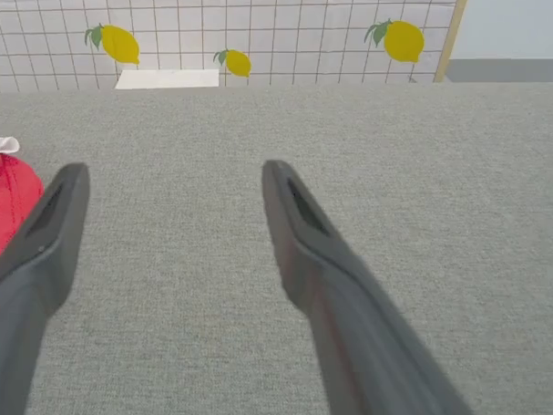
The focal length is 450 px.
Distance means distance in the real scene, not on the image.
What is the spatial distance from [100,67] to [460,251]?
856 mm

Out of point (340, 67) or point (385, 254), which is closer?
point (385, 254)

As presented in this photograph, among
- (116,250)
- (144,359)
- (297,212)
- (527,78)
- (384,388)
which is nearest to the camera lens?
(384,388)

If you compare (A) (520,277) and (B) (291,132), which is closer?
(A) (520,277)

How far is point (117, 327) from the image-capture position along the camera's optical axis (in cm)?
23.7

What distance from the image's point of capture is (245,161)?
348 millimetres

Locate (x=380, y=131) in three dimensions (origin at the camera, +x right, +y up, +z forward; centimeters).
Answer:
(8.4, 6.4, 39.8)

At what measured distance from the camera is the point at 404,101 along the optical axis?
0.449 meters

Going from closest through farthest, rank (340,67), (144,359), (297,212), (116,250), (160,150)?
1. (297,212)
2. (144,359)
3. (116,250)
4. (160,150)
5. (340,67)

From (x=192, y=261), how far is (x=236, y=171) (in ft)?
0.297

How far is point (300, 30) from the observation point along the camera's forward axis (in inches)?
36.22

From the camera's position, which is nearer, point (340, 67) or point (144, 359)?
point (144, 359)

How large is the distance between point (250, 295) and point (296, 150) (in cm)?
14.5

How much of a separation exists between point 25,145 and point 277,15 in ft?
2.225

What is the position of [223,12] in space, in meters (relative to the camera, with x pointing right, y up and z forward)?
(-0.100, 0.398, 0.872)

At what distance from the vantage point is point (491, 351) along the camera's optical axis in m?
0.257

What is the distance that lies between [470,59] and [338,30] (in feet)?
1.485

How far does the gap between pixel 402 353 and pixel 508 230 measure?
27.9 centimetres

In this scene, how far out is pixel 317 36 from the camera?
0.934 metres

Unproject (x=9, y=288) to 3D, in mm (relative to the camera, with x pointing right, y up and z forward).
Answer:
(-42, -14, 65)

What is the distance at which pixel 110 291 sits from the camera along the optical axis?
25.2 centimetres

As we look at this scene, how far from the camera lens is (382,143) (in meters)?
0.383

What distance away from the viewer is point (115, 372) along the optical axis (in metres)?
0.222
